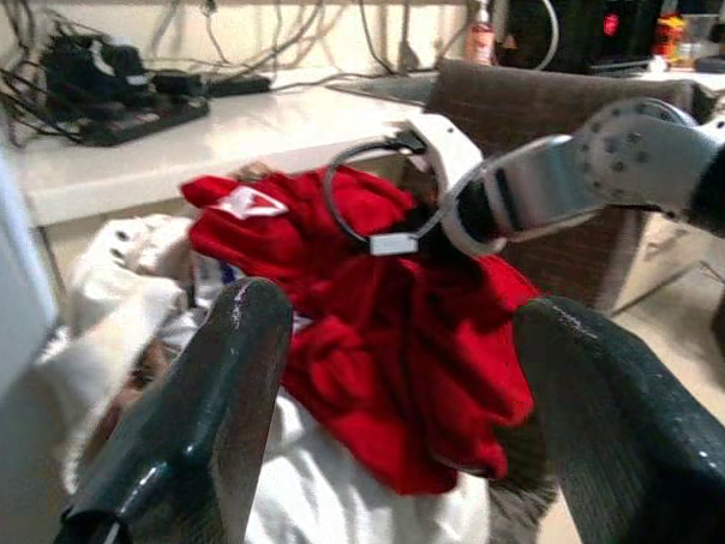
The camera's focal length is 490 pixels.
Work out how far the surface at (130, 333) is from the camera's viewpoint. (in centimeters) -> I'd estimate 28.3 centimeters.
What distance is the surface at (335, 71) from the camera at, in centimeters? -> About 116.4 centimeters.
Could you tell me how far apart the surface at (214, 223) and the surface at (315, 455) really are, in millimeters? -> They're about 176 millimeters apart.
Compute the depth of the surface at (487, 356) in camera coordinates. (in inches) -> The depth is 12.6 inches.
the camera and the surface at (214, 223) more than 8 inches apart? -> yes
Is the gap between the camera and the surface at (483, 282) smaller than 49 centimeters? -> yes
